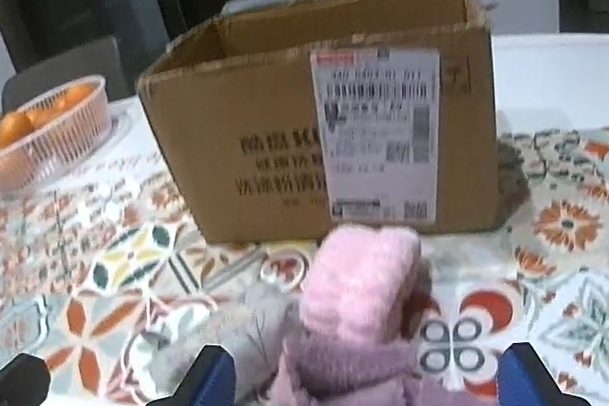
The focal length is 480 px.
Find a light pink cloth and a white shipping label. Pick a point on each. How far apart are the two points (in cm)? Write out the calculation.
Light pink cloth: pixel (364, 272), depth ≈ 25.3 cm
White shipping label: pixel (377, 100), depth ≈ 27.6 cm
Difference across the image ≈ 9.8 cm
Depth difference = 27.6 - 25.3 = 2.3 cm
Distance = sqrt(difference across the image^2 + depth difference^2) = sqrt(9.8^2 + 2.3^2) = 10.1 cm
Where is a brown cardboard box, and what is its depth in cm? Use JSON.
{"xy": [230, 93], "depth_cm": 28.2}
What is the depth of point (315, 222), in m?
0.34
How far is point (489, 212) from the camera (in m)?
0.32
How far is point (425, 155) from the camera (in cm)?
29.7
